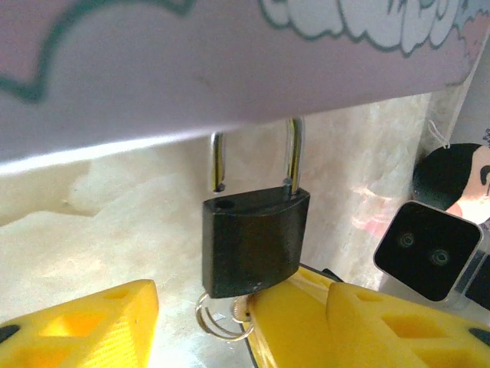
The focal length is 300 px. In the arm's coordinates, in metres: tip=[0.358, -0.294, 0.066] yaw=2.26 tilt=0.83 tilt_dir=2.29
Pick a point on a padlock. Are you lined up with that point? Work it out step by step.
Padlock: at (253, 229)
Where the gripper would land, going straight down: (154, 235)
Gap right in the image ≈ 0.000 m
Gap up in the image ≈ 0.026 m
Image right, in the arm's axes = (cos(yaw), sin(yaw)) = (cos(2.26), sin(2.26)) = (-0.636, 0.772)
Image up, in the arm's axes = (-sin(yaw), cos(yaw)) = (-0.772, -0.636)
Move = gap right · image right + gap up · image up = 0.000 · (-0.636, 0.772) + 0.026 · (-0.772, -0.636) = (-0.020, -0.017) m
Target = tip + move = (0.358, -0.294) + (-0.020, -0.017) = (0.338, -0.311) m
Length of the move = √((-0.020)² + (-0.017)²) = 0.026 m
Lined up (within 0.02 m)? 0.026 ≥ 0.02, so no
